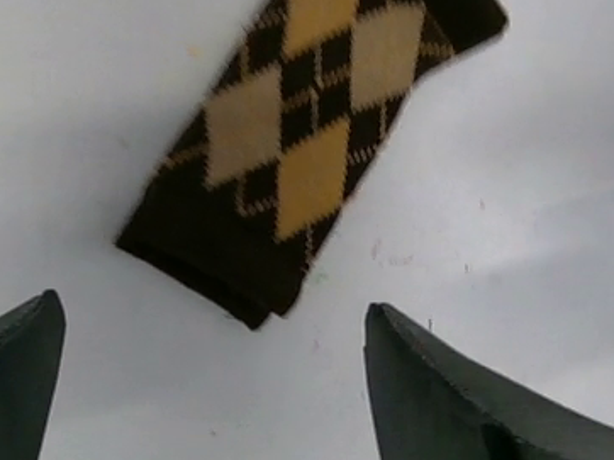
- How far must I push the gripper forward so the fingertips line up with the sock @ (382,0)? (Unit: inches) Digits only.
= 6.5
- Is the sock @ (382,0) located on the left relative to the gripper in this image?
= nope
